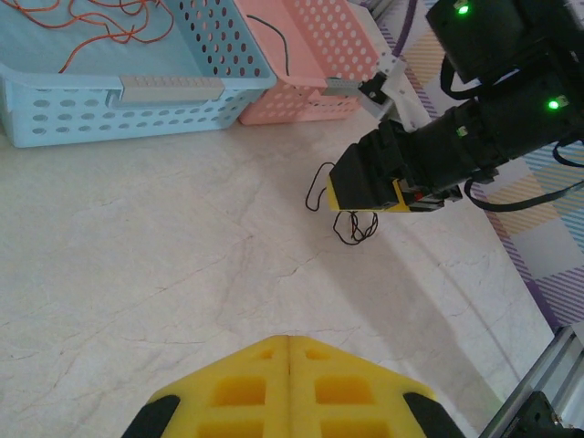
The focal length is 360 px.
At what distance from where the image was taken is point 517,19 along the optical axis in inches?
8.27

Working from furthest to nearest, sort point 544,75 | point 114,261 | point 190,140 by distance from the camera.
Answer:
point 190,140
point 114,261
point 544,75

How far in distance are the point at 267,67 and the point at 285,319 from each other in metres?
0.23

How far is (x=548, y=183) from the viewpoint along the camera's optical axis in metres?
0.61

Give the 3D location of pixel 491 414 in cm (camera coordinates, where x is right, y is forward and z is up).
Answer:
(23.6, 41.0, -22.5)

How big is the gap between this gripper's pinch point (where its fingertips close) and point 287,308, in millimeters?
236

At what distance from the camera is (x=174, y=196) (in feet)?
1.02

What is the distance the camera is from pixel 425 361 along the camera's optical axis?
0.39 m

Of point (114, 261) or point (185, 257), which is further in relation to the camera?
point (185, 257)

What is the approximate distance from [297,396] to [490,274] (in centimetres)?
57.8

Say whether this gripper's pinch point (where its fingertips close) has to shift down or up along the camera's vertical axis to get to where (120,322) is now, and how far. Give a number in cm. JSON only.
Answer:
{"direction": "down", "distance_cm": 3.6}

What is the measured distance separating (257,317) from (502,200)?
57.8cm

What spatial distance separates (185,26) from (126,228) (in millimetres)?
247

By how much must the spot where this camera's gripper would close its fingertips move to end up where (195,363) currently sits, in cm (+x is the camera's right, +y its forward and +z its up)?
(-6.8, 16.9, -7.0)

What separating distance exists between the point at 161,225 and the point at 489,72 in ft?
0.86

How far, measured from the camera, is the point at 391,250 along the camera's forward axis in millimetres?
440

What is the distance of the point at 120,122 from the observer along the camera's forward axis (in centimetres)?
27.7

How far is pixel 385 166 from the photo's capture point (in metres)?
0.28

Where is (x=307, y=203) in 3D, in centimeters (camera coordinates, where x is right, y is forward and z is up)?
(2.2, 39.3, 1.9)

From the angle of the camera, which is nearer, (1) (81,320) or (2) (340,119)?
(1) (81,320)

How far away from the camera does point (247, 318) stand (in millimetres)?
299

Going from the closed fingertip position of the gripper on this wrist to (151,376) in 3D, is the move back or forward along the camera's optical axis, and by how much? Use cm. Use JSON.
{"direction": "forward", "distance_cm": 15.0}

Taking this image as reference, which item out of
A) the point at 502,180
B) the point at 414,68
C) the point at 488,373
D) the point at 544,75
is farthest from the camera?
the point at 414,68

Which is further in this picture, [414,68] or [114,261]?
[414,68]

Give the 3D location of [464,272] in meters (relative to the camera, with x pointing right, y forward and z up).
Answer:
(0.253, 0.509, -0.075)

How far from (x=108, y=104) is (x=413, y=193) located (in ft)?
0.78

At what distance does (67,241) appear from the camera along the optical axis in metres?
0.25
